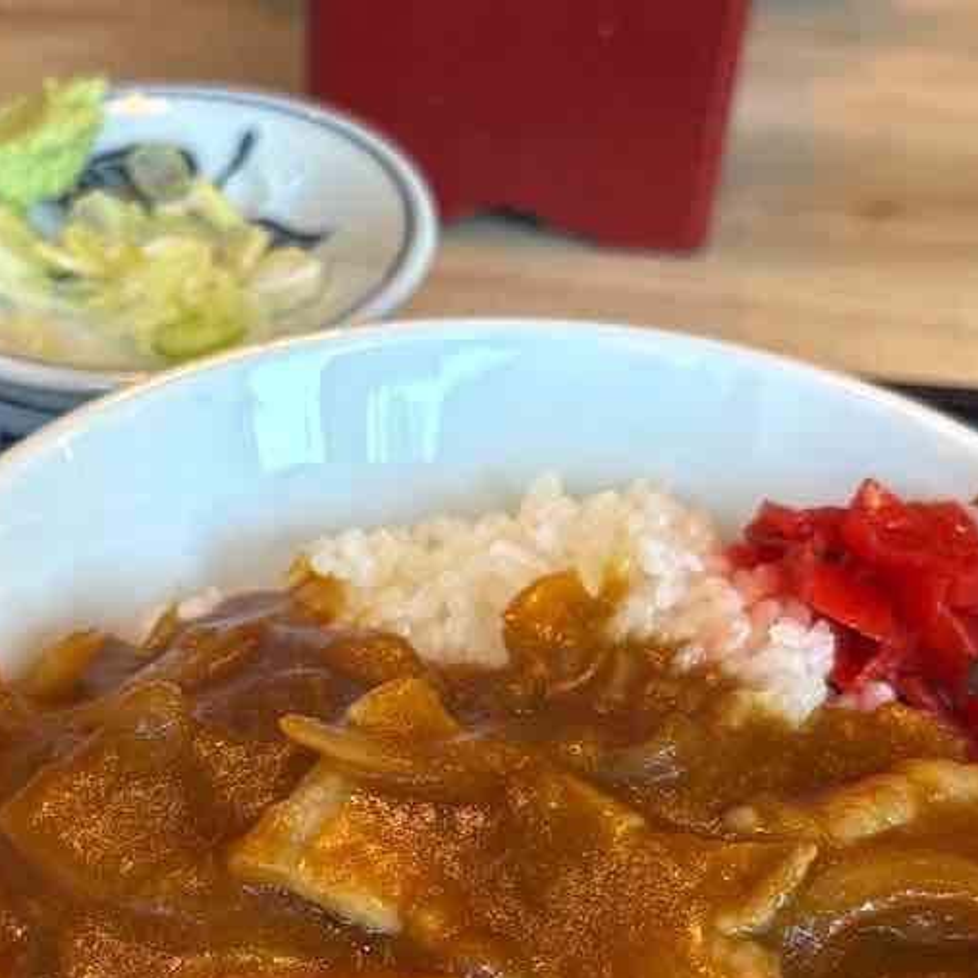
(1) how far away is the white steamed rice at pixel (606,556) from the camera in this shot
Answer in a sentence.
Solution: From the viewpoint of this photo, the white steamed rice at pixel (606,556) is 38.3cm away.
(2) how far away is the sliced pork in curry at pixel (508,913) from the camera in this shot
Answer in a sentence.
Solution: From the viewpoint of this photo, the sliced pork in curry at pixel (508,913) is 32.7cm away.
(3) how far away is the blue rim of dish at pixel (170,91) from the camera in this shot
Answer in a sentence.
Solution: From the viewpoint of this photo, the blue rim of dish at pixel (170,91) is 51.4cm away.
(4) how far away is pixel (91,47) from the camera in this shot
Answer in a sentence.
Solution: From the viewpoint of this photo, pixel (91,47) is 63.6cm away.
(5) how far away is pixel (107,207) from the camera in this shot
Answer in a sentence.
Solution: From the viewpoint of this photo, pixel (107,207) is 49.0cm away.
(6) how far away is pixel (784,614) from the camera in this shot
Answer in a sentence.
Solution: From the viewpoint of this photo, pixel (784,614) is 36.9cm away.
